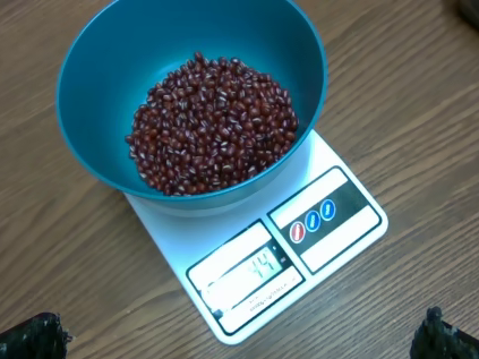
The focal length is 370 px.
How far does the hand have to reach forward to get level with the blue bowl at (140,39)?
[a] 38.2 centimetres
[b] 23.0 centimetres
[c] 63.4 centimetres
b
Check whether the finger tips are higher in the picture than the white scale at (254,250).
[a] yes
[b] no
b
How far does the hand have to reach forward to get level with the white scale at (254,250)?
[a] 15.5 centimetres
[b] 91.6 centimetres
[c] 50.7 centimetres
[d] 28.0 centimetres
a
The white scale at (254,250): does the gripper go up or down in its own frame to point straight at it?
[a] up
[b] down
b
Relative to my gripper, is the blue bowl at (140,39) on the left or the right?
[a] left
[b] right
a
